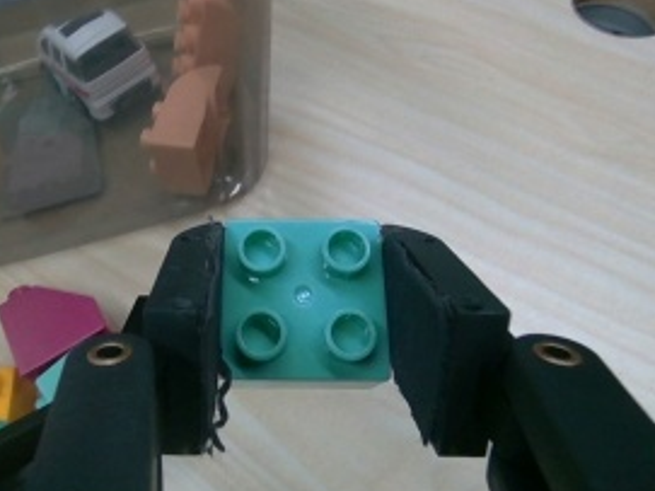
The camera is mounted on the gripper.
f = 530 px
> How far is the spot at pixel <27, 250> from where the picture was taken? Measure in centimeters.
Roughly 20.3 cm.
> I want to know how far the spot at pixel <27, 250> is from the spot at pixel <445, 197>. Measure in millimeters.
The distance is about 178 mm.
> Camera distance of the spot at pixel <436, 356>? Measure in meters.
Around 0.077 m.
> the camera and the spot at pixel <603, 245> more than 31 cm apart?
no
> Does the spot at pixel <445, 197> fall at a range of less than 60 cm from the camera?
yes
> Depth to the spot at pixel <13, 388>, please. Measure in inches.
It's 6.7 in away.
